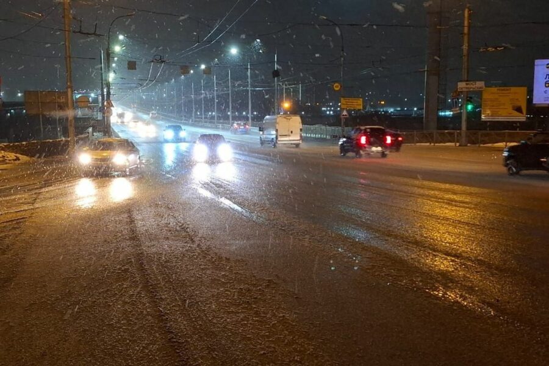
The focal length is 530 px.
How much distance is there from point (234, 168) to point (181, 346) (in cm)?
1801

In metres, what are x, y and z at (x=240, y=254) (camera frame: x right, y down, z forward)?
(-0.49, 1.02, 7.52)

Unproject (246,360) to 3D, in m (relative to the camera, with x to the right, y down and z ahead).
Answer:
(-0.22, 1.40, 4.14)

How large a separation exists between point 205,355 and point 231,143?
4603cm

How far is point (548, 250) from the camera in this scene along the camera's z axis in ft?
25.0

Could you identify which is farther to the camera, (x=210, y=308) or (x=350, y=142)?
(x=350, y=142)

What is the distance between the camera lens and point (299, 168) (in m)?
23.0

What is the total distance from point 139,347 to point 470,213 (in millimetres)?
8190

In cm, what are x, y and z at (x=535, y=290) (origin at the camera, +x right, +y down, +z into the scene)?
(287, 118, 581)

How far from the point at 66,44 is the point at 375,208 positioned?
23.8 metres

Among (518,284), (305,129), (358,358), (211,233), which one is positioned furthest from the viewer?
(305,129)

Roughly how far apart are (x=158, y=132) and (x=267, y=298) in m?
75.3

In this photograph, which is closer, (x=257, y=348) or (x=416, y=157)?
(x=257, y=348)

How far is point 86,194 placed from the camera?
582 inches

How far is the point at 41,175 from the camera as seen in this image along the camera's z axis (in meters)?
21.5

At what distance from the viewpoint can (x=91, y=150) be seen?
20.6 meters

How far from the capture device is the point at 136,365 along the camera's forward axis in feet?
13.5

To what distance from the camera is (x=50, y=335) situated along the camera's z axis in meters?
4.73

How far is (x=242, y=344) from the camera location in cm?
445

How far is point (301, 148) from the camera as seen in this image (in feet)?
137

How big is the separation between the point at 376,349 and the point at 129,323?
90.4 inches

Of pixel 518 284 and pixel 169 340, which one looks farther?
pixel 518 284

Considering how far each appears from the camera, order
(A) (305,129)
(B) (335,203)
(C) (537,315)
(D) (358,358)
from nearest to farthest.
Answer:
(D) (358,358) < (C) (537,315) < (B) (335,203) < (A) (305,129)
